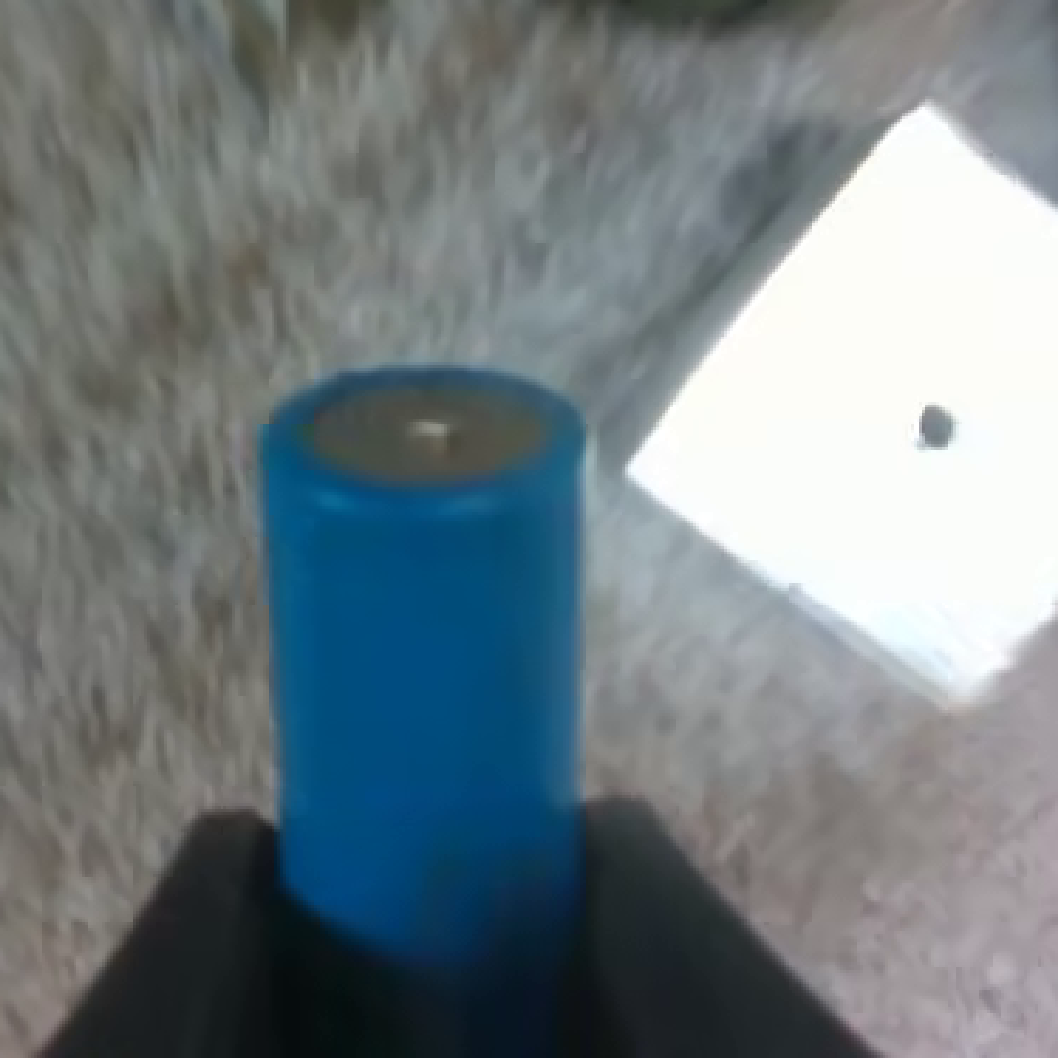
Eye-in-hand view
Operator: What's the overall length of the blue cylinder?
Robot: 29 millimeters
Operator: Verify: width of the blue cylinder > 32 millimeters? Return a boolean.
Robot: false
